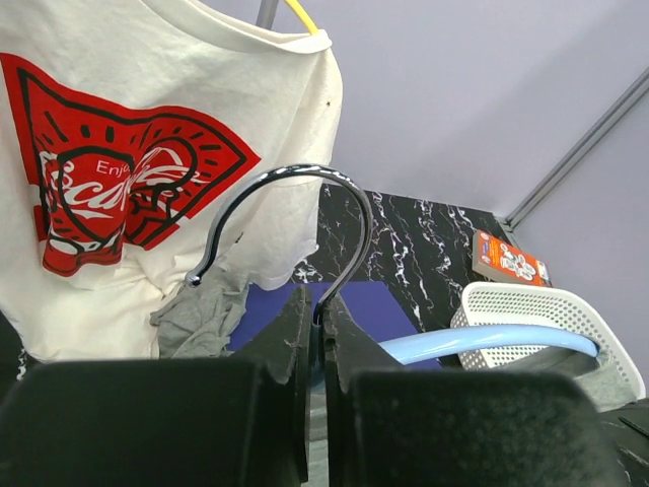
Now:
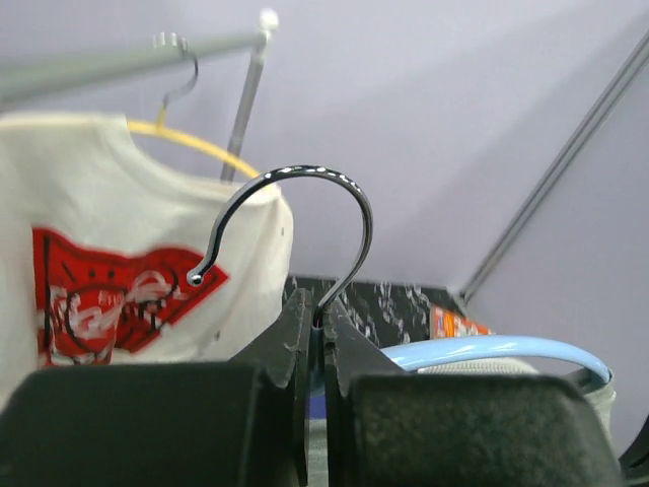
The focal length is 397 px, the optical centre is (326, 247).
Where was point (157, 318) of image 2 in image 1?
[174, 208]
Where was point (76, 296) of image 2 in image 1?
[69, 163]
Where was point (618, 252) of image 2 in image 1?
out of view
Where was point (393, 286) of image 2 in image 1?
[435, 204]
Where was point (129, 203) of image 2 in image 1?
[128, 27]
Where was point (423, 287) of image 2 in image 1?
[467, 208]
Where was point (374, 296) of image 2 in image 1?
[414, 213]
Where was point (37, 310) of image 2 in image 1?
[27, 183]
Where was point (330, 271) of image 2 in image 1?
[369, 179]
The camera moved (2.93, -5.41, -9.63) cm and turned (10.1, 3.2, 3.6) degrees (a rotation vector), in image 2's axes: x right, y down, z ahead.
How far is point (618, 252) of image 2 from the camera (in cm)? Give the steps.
In image 1: out of view, so can't triangulate
Depth ≈ 88.6 cm
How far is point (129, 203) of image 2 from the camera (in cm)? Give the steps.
In image 1: (128, 27)
Lens distortion: small
With the camera's turn undone = (128, 27) rotated by (-10.1, -3.2, -3.6) degrees = (105, 119)
Disparity in y = 119 − 203 = -84 px
Pixels from centre = 119 − 247 = -128 px
Depth = (focal length × move down − pixels from centre × move ahead) ÷ disparity = (397 × (-5.41) − (-128) × (-9.63)) ÷ (-84) = (-2147.77 − 1232.64) ÷ (-84) = -3380.41 ÷ (-84) = 40.2 cm
